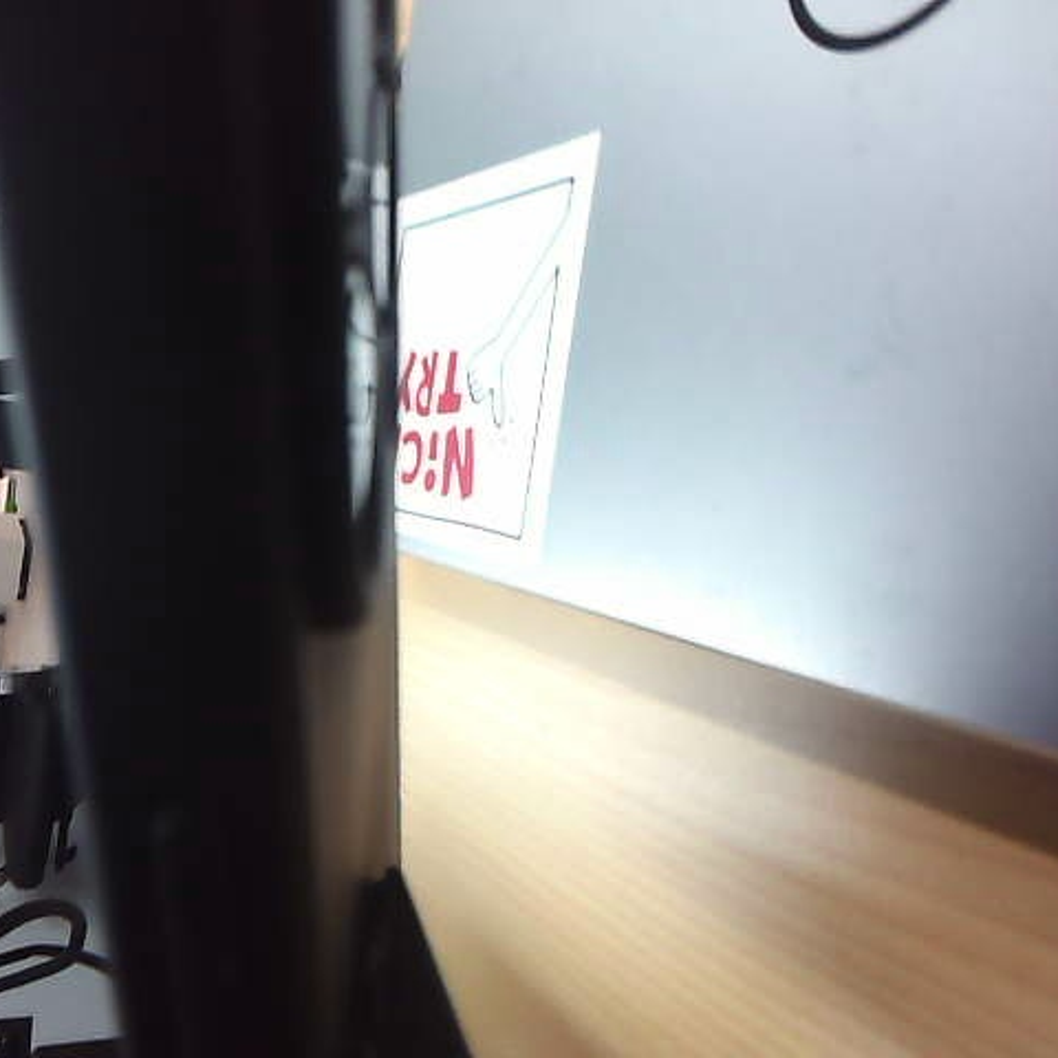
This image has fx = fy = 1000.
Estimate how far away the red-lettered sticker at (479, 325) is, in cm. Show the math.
Actual span ≈ 8.5 cm
Edges: (450, 524), (503, 164)
Span in the image = √((503 − 450)² + (524 − 164)²) = 364 px
Distance from the camera = focal length × actual span ÷ span in the image = 1000 × 8.5 ÷ 364 = 23.4 cm
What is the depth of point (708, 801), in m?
0.190
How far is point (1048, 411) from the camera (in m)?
0.121
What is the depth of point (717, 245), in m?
0.171
